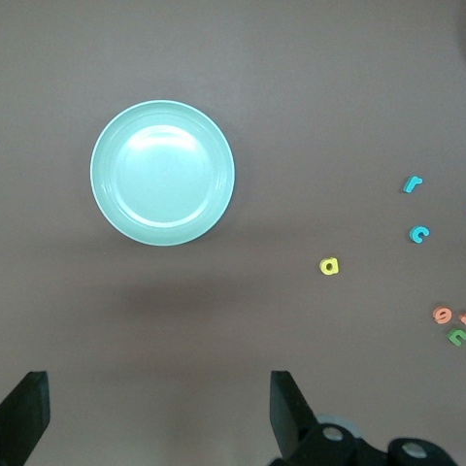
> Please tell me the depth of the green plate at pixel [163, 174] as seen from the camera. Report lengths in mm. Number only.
530
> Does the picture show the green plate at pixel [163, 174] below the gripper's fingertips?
no
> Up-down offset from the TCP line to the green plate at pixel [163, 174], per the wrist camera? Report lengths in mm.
up 118
